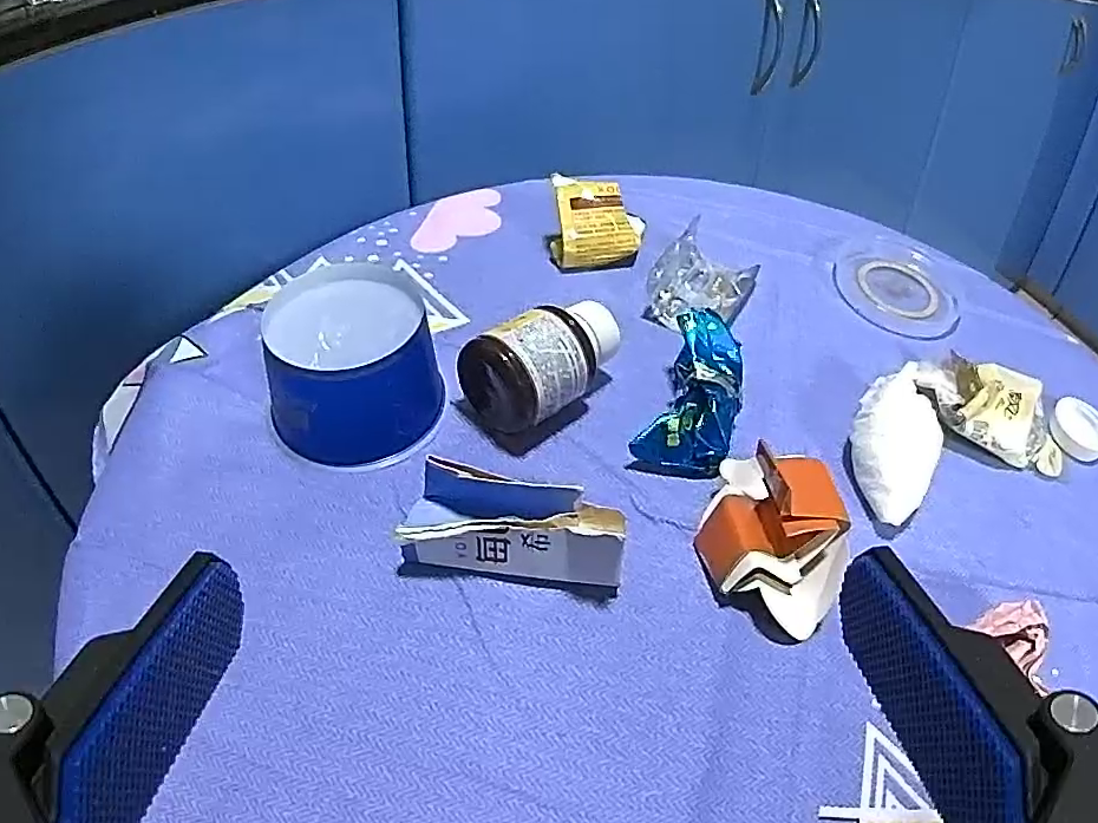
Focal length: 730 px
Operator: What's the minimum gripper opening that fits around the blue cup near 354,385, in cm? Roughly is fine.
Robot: Best guess: 7 centimeters.
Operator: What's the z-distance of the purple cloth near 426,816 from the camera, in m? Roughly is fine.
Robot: Its depth is about 0.20 meters.
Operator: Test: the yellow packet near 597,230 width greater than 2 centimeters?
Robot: Yes.
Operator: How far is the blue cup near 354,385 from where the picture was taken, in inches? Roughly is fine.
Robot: Maybe 11 inches.
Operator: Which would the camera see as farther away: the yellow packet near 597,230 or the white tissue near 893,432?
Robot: The yellow packet, I'd say.
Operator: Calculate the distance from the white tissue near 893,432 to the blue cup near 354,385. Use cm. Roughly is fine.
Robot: Approximately 23 centimeters.
